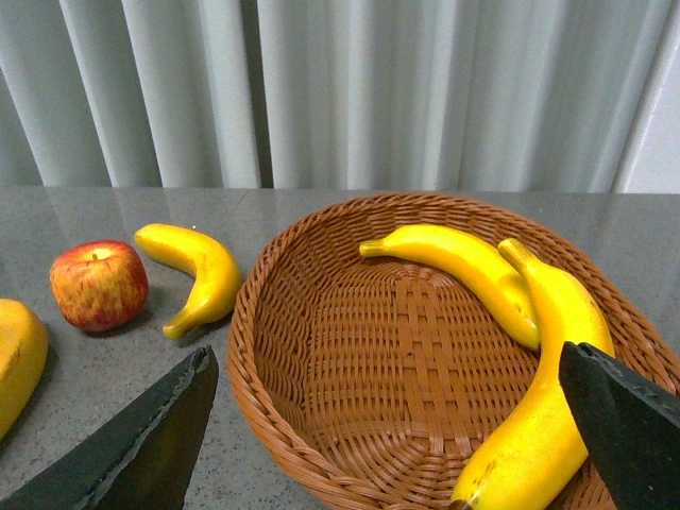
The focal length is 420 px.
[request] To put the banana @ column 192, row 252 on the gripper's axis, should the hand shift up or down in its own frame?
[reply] down
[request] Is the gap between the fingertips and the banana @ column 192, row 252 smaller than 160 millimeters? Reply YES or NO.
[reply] NO
